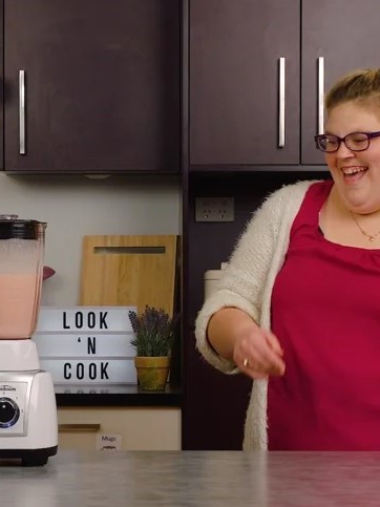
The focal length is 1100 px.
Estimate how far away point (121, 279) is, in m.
3.383
